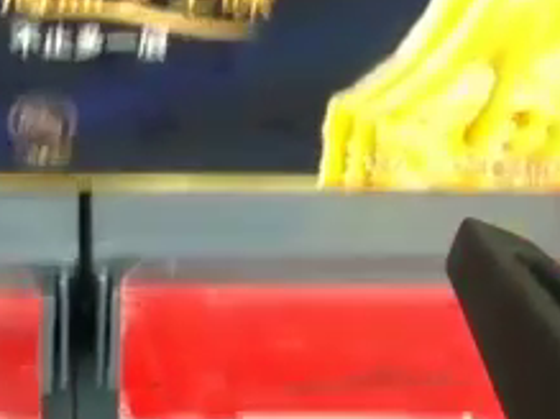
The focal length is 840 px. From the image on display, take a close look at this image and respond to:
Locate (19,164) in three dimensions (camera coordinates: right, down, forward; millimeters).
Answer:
(-68, -12, 211)

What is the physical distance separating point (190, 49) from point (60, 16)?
31 mm

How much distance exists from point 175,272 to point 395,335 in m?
0.06

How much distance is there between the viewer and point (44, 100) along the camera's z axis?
0.20 meters

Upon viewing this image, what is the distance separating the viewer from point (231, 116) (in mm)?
212

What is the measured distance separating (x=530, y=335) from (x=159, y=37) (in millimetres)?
112

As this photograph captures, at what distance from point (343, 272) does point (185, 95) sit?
0.195 ft

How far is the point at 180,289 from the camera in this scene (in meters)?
0.21

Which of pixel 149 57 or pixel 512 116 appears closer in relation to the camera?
pixel 149 57

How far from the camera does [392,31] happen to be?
0.20 meters

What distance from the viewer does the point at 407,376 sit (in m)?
0.23

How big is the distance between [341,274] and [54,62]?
8.8 cm

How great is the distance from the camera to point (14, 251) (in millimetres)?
201

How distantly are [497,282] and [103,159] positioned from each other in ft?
0.40

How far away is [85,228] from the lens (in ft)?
0.71

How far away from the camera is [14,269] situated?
19.9 cm

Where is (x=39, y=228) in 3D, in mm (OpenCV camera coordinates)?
(-62, 5, 208)

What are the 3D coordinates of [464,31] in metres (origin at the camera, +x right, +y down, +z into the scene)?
(0.039, -0.040, 0.205)

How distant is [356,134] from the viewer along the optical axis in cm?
22.3
